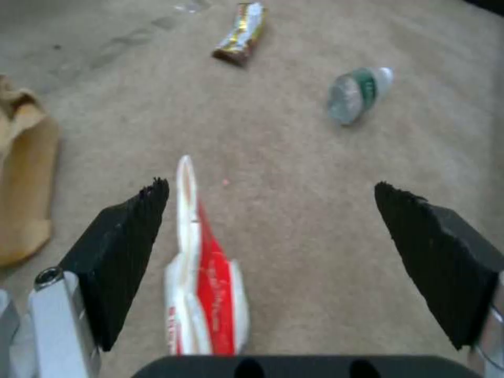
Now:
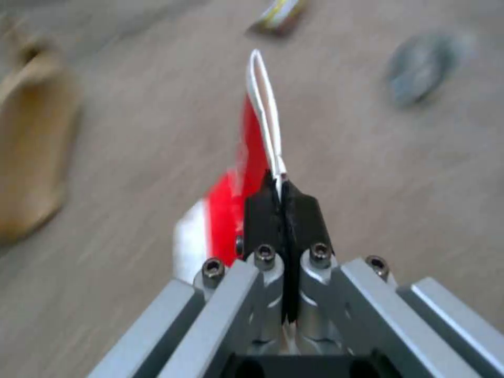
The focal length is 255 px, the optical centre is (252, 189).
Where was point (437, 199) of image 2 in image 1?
[357, 207]
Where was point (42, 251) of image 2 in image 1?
[37, 275]
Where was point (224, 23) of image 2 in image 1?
[188, 51]
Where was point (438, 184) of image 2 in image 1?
[360, 194]
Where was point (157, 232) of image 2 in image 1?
hidden
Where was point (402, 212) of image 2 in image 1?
[330, 220]
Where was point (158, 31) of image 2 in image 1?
[127, 61]
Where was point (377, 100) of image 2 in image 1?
[318, 123]
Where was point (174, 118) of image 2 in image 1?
[145, 148]
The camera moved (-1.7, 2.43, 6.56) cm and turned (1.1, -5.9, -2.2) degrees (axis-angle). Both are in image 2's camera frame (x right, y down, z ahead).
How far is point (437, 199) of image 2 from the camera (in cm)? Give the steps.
Match in image 1: (357, 207)
Lens distortion: small
Corrected for the turn = (357, 207) rotated by (-1.1, 5.9, 2.2) degrees = (388, 218)
Parallax in x = 388 - 437 = -49 px
Pixels from centre = 388 - 252 = 136 px
Depth = (focal length * move right - pixels from centre * move ahead) / parallax = (255 * (-1.7) - 136 * 6.56) / (-49) = (-433.5 - 892.16) / (-49) = -1325.66 / (-49) = 27.1 cm
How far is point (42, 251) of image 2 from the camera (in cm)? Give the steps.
Match in image 1: (37, 275)
Lens distortion: small, but non-square pixels can throw off triangulation
Depth by eye ≈ 21.5 cm
